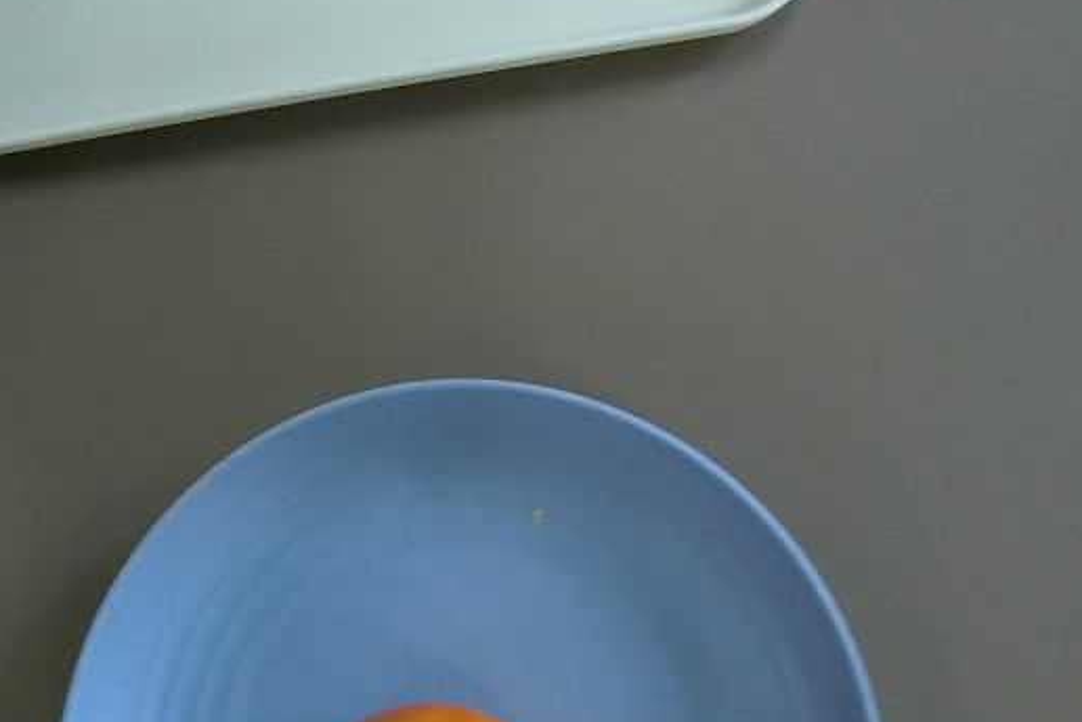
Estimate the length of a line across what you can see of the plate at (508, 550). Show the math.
Physical span ≈ 20.9 cm
Edges: (93, 628), (846, 628)
Span in the image = 846 − 93 = 753 px
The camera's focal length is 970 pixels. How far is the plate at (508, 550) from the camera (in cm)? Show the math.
Distance from the camera = focal length × physical span / span in the image = 970 × 20.9 / 753 = 26.9 cm
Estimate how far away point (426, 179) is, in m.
0.309
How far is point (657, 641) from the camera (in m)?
0.286
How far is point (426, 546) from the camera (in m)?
0.294
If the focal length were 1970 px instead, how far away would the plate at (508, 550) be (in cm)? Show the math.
Distance from the camera = focal length × physical span / span in the image = 1970 × 20.9 / 753 = 54.7 cm
